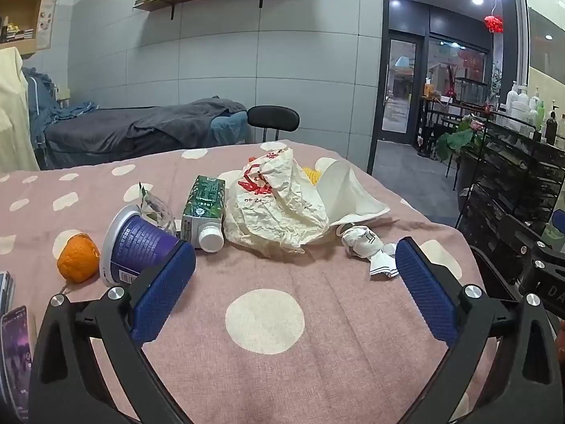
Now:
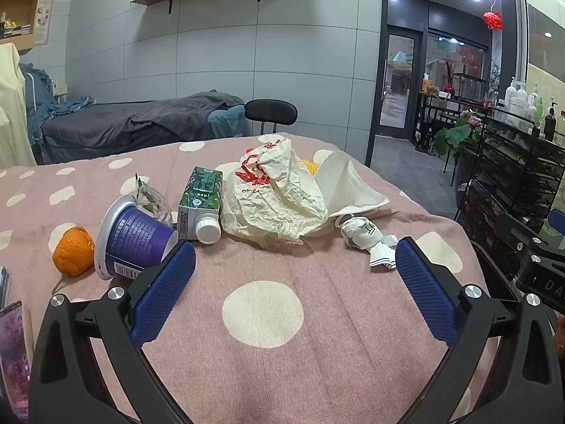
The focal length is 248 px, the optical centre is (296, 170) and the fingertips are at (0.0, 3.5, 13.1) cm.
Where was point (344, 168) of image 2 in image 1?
[345, 177]
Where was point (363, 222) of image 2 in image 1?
[363, 231]
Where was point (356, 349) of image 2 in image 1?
[356, 355]
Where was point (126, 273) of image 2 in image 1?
[131, 281]
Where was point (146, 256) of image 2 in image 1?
[151, 265]
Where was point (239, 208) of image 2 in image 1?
[242, 217]
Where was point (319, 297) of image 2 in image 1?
[319, 305]
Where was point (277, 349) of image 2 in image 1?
[279, 356]
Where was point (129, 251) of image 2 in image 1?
[134, 260]
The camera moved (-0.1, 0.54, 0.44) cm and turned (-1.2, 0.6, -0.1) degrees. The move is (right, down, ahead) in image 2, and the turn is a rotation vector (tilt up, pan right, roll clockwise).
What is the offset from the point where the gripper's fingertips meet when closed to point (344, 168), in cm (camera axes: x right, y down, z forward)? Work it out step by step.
Match in image 1: (345, 177)
Lens distortion: small
Corrected for the turn = (345, 177) rotated by (1.2, -0.6, 0.1) degrees = (342, 172)
Shift in y = 172 - 168 = 4 px, too small to triangulate
Depth by eye ≈ 36.6 cm
Right of the camera = (x - centre x) * depth / focal length = (344 - 296) * 36.6 / 248 = 7.1 cm
Down from the camera = (y - centre y) * depth / focal length = (168 - 170) * 36.6 / 248 = -0.3 cm
From the fingertips = (right, down, depth) - fingertips = (7.1, -0.3, 36.6) - (0.0, 3.5, 13.1) = (7.1, -3.8, 23.5) cm
Between the fingers? no
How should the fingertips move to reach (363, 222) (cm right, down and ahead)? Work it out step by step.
Match in image 1: (363, 231)
Lens distortion: small
Corrected for the turn = (363, 231) rotated by (1.2, -0.6, 0.1) degrees = (360, 225)
Shift in x = 360 - 363 = -3 px, too small to triangulate
Depth by eye ≈ 25.4 cm
Right of the camera ≈ 7.1 cm
Down from the camera ≈ 5.5 cm
From the fingertips = (right, down, depth) - fingertips = (7.1, 5.5, 25.4) - (0.0, 3.5, 13.1) = (7.1, 2.0, 12.3) cm
Between the fingers? no
